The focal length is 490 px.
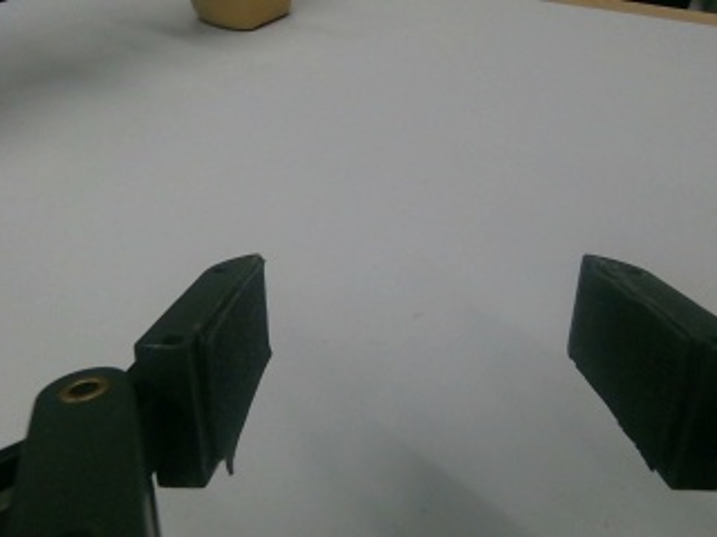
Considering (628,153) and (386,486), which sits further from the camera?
(628,153)

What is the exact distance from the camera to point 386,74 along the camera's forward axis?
307 millimetres

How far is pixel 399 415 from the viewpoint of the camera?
14.5 centimetres

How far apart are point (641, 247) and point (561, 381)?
74 mm

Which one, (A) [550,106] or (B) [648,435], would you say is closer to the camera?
(B) [648,435]

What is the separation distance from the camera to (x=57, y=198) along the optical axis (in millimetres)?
240

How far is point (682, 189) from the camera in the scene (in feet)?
0.67

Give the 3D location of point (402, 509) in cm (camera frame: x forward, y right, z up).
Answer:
(12.6, 1.2, -6.3)

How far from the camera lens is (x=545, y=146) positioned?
237mm

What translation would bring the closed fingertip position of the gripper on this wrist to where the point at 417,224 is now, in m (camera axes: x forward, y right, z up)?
(0.092, 0.012, 0.025)

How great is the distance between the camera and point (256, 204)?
0.733 feet

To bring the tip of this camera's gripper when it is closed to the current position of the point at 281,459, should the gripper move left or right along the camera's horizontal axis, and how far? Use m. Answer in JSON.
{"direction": "left", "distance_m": 0.035}

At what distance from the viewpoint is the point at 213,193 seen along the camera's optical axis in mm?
231

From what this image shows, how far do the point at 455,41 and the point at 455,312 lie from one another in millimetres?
243

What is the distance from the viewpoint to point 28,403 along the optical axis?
160 millimetres

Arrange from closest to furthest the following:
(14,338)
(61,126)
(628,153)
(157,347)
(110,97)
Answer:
(157,347), (14,338), (628,153), (61,126), (110,97)

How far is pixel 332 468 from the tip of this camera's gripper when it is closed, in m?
0.06

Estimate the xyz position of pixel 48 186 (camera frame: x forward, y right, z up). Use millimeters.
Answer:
(248, -154, 41)

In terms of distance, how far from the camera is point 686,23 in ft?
1.07

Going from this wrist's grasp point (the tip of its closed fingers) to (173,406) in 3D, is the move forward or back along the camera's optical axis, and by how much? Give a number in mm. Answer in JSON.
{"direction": "back", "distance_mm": 43}

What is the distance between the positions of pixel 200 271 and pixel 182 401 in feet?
0.44

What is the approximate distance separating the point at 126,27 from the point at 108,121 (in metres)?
0.17

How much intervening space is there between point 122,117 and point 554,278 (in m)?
0.26

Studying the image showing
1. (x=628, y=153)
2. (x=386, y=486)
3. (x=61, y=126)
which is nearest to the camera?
(x=386, y=486)

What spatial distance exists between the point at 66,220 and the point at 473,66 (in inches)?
9.73

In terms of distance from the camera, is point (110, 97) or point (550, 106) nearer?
point (550, 106)

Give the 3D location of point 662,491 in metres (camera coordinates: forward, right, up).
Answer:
(0.122, 0.079, -0.058)
